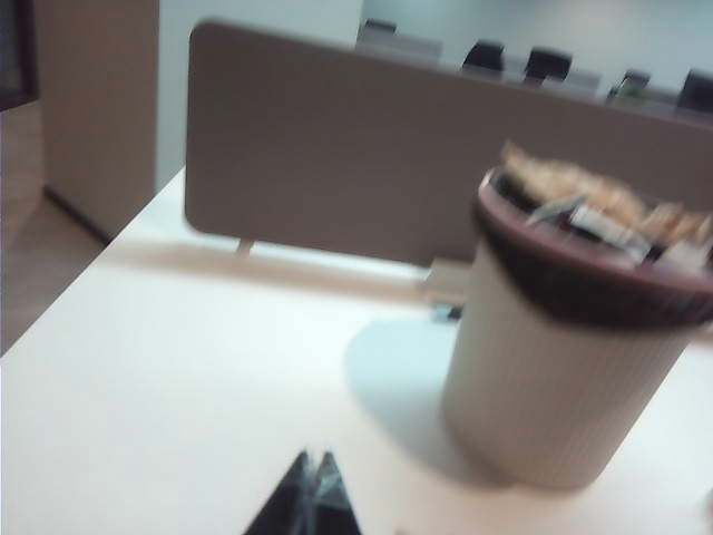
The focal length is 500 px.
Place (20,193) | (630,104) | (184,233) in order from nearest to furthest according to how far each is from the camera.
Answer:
1. (630,104)
2. (184,233)
3. (20,193)

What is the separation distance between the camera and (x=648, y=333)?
40.6cm

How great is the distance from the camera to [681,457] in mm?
609

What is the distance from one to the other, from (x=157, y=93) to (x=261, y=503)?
173.0 cm

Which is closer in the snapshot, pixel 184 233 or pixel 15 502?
pixel 15 502

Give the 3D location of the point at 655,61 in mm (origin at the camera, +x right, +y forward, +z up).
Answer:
(2540, 4452, 1816)

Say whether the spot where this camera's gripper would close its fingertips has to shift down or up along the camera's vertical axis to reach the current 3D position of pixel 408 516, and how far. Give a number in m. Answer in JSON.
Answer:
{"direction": "down", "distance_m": 0.187}

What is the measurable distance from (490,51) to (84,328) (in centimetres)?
293.4

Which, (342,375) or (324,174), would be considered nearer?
(342,375)

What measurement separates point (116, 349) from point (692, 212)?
913 millimetres

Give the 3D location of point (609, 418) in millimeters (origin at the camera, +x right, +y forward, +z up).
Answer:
(226, 471, -139)

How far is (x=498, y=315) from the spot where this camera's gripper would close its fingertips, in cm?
40.7

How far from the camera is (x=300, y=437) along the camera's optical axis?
0.520 meters

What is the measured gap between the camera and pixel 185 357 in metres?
0.597

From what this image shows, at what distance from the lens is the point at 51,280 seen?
2024 millimetres

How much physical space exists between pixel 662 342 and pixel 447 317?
403 millimetres

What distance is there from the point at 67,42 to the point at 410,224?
6.710 feet

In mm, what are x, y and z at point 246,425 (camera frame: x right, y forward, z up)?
(-123, 521, -161)

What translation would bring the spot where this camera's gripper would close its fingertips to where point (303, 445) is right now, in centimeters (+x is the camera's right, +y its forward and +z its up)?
(-5.4, 41.7, -14.0)

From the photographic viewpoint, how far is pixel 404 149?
2.584ft

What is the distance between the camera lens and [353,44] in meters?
2.400

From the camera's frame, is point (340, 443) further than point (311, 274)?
No

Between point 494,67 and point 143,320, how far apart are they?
288.9cm

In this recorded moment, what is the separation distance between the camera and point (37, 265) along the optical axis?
6.876 feet

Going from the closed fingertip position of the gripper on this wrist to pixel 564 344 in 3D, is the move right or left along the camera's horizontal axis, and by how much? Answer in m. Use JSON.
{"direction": "right", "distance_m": 0.181}

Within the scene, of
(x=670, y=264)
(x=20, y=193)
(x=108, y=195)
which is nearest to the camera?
(x=670, y=264)

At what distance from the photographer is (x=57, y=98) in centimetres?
233.8
